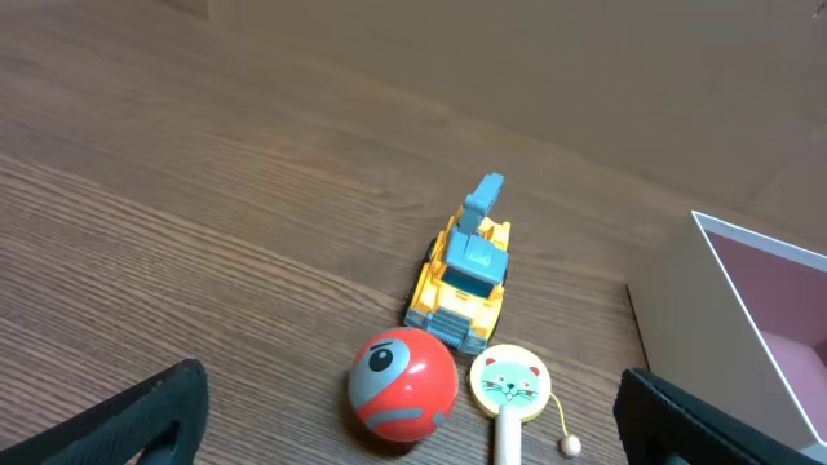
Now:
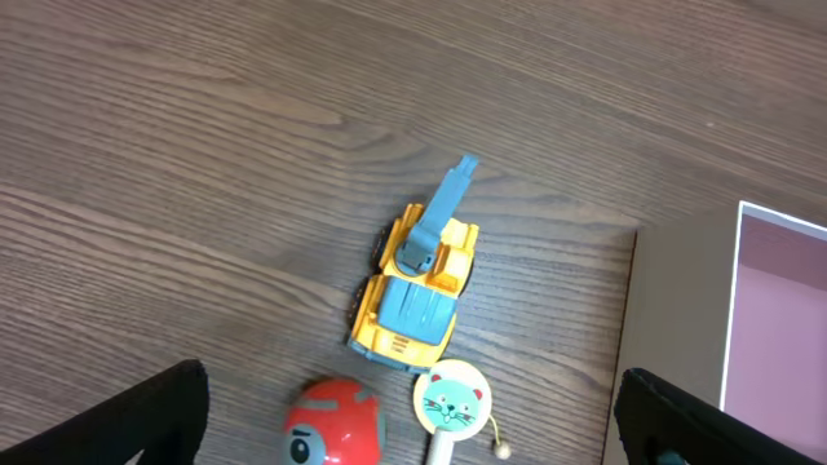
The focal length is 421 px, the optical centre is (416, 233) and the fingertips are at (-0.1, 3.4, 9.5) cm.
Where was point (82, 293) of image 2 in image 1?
[150, 269]
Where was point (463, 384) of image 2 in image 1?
[518, 363]
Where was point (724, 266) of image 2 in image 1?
[710, 267]
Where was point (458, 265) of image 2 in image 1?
[501, 235]
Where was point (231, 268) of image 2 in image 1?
[292, 268]
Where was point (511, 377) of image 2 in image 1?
[559, 383]
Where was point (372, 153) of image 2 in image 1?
[408, 213]
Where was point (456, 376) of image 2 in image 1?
[510, 358]
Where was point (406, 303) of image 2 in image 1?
[468, 246]
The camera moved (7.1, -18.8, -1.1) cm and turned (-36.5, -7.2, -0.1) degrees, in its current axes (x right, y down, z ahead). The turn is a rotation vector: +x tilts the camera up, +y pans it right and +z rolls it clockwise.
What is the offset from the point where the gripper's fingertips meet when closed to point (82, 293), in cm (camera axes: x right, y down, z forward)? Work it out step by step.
Match in image 1: (150, 269)
Lens distortion: small
Corrected for the turn = (150, 269) rotated by (36.5, 7.2, 0.1) degrees = (185, -18)
Parallax in y = -18 - 293 = -311 px
Pixels from centre = -18 - 233 = -251 px
Depth = (focal length * move down - pixels from centre * move ahead) / parallax = (421 * (-18.8) - (-251) * (-1.1)) / (-311) = (-7914.8 - 276.1) / (-311) = -8190.9 / (-311) = 26.3 cm
Right of the camera: about -21.2 cm
Down from the camera: about 3.8 cm
From the fingertips = (right, down, depth) - fingertips = (-21.2, 3.8, 26.3) - (-0.1, 3.4, 9.5) = (-21.1, 0.4, 16.8) cm
Would the fingertips close on that exact spot? no
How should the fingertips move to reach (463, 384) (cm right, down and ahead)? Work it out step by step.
Match in image 1: (518, 363)
Lens distortion: small
Corrected for the turn = (518, 363) rotated by (36.5, 7.2, 0.1) degrees = (579, 85)
Parallax in y = 85 - 384 = -299 px
Pixels from centre = 85 - 233 = -148 px
Depth = (focal length * move down - pixels from centre * move ahead) / parallax = (421 * (-18.8) - (-148) * (-1.1)) / (-299) = (-7914.8 - 162.8) / (-299) = -8077.6 / (-299) = 27.0 cm
Right of the camera = (x - centre x) * depth / focal length = (463 - 416) * 27.0 / 421 = 3.0 cm
Down from the camera = (y - centre y) * depth / focal length = (384 - 233) * 27.0 / 421 = 9.7 cm
From the fingertips = (right, down, depth) - fingertips = (3.0, 9.7, 27.0) - (-0.1, 3.4, 9.5) = (3.1, 6.3, 17.5) cm
Would the fingertips close on that exact spot? no
